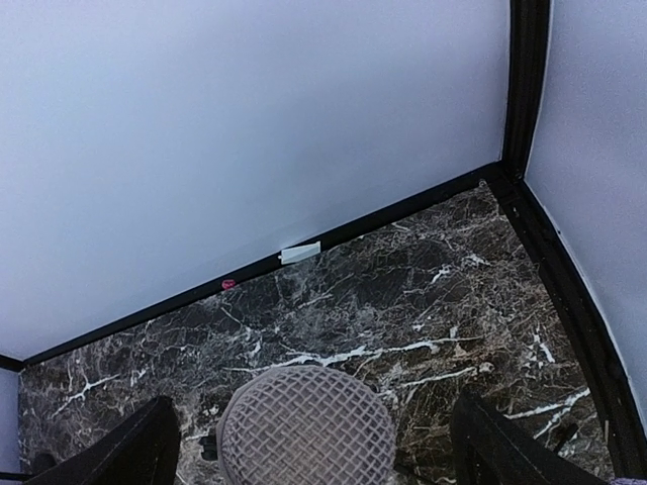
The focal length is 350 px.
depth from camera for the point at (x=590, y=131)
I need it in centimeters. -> 25.8cm
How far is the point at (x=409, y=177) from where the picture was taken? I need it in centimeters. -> 43.6cm
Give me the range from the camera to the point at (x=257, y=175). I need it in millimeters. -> 374mm
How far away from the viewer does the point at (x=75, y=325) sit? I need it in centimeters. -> 56.4cm
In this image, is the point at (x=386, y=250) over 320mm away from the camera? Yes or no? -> yes
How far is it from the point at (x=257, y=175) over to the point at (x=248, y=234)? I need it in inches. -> 4.3in
